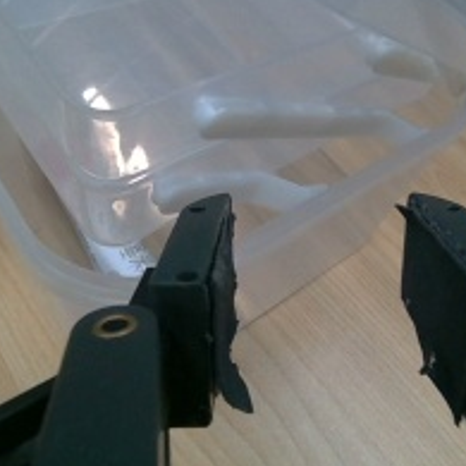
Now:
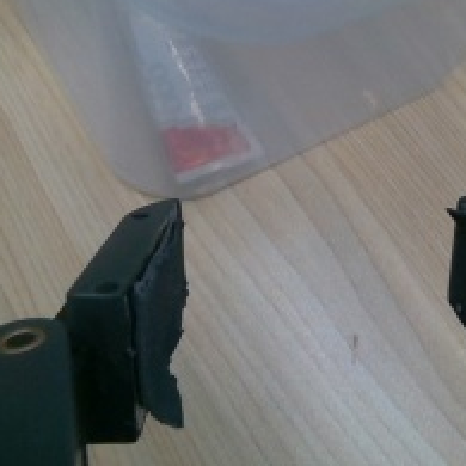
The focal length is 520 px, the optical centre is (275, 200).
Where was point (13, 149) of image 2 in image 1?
out of view
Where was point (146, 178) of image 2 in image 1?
hidden
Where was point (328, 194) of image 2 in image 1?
[271, 362]
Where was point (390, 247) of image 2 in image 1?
[330, 404]
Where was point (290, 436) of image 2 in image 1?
out of view
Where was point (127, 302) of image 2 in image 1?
on the gripper
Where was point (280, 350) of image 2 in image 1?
out of view
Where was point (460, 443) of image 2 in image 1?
out of view
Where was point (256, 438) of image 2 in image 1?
out of view
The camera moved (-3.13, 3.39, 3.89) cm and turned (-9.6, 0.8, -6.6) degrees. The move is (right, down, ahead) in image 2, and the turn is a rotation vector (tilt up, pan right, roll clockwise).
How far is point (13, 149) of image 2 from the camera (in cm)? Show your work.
Same point in image 1: out of view, so can't triangulate
Depth ≈ 17.1 cm
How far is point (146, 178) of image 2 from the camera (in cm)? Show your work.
Same point in image 1: hidden, so can't triangulate
Depth ≈ 17.1 cm
